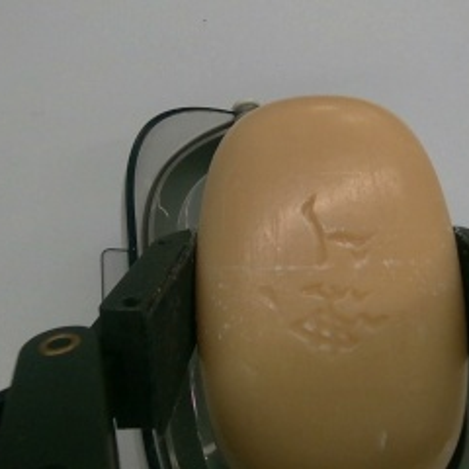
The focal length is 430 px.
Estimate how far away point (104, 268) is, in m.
0.163
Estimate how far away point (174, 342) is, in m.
0.078
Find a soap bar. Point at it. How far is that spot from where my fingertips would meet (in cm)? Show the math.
Where the fingertips would meet: pixel (315, 262), depth: about 11.4 cm
Soap bar: pixel (329, 292), depth: about 7.7 cm
Ahead = object depth - fingertip depth = 7.7 - 11.4 = -3.7 cm
Right of the fingertips: about -0.1 cm
Down from the fingertips: about 0.3 cm
Straight-line distance = sqrt(ahead^2 + right^2 + down^2) = sqrt((-3.7)^2 + (-0.1)^2 + 0.3^2) = 3.7 cm
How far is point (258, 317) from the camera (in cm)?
7.8
